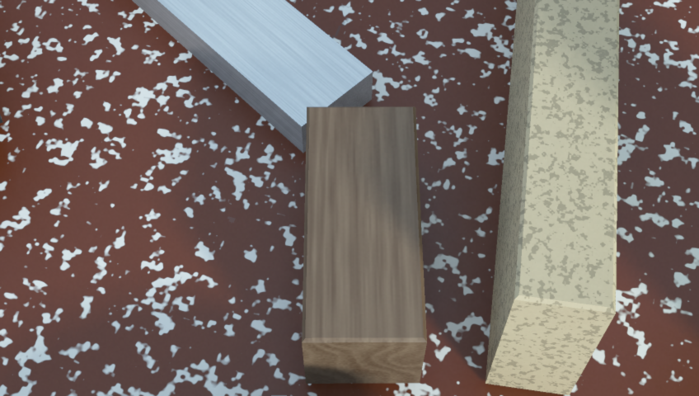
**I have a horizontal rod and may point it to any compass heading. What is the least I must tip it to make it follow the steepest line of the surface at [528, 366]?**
90 deg

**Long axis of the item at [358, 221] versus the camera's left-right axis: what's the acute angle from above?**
90 deg

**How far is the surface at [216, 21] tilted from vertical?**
90 deg

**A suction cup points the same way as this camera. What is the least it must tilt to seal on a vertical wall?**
59 deg

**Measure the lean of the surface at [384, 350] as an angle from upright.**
0 deg

